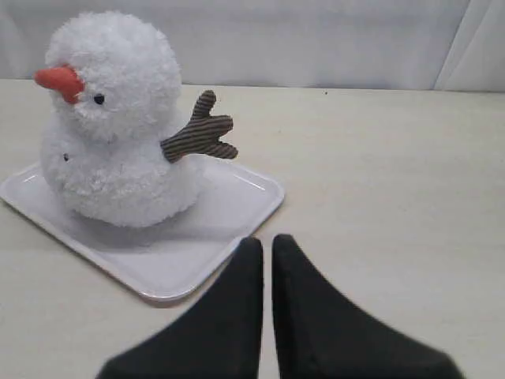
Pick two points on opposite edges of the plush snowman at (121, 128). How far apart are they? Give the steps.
True span ≈ 17.8 cm
Opposite edges: (50, 45), (188, 206)
Span in the image = √((188 - 50)² + (206 - 45)²) = 212 px
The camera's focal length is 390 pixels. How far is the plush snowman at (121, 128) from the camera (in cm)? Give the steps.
Distance = focal length × true span / span in the image = 390 × 17.8 / 212 = 32.7 cm
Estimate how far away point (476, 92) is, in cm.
71.3
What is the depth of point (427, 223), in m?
0.412
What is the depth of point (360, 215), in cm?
41.7
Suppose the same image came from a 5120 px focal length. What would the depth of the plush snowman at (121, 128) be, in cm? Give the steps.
Distance = focal length × true span / span in the image = 5120 × 17.8 / 212 = 429.9 cm
